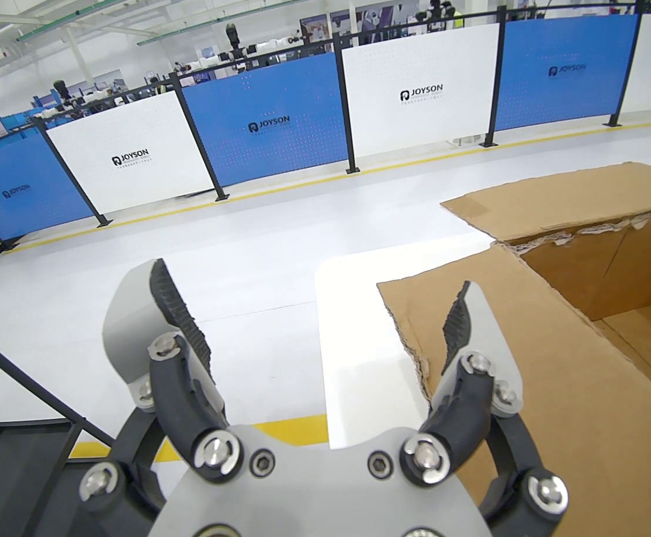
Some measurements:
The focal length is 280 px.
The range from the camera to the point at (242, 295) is 62.4 inches.
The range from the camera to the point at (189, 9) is 214.0 inches.
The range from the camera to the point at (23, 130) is 94.4 inches.
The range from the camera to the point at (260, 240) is 80.7 inches.
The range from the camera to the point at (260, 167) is 110.6 inches.
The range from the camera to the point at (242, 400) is 42.7 inches.
